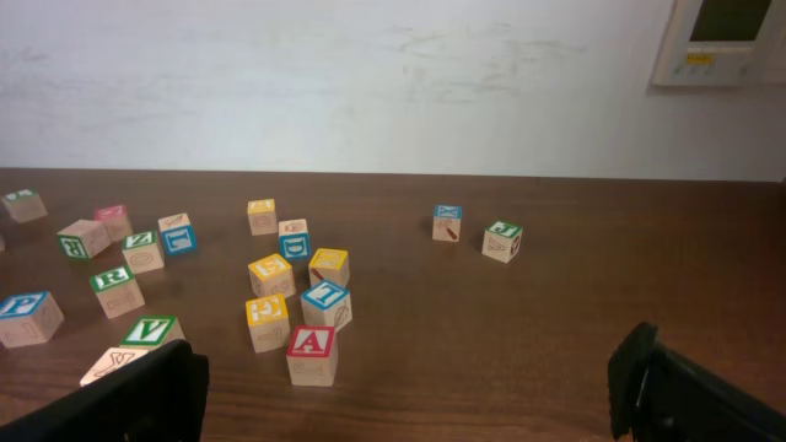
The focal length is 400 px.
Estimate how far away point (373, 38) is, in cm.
53.7
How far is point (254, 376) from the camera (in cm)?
29.8
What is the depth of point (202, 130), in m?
0.615
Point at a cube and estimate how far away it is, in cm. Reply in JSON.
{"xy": [31, 314], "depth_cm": 31.2}
